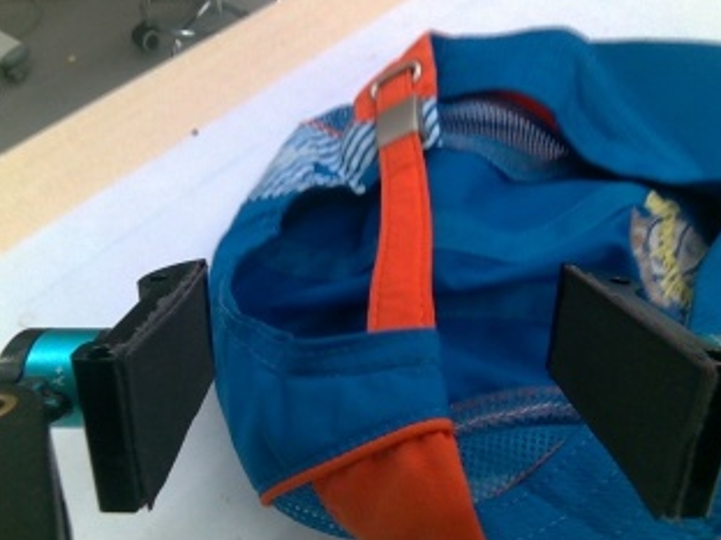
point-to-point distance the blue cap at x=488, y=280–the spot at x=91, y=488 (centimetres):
13.1
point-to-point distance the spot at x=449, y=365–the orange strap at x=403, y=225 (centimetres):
4.9
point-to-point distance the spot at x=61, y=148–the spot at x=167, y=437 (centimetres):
20.6
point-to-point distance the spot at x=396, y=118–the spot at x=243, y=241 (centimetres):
6.3
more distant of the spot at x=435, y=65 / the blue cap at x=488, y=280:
spot at x=435, y=65
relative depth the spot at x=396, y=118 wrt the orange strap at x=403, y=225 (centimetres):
3.2
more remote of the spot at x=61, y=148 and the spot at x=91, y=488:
spot at x=61, y=148
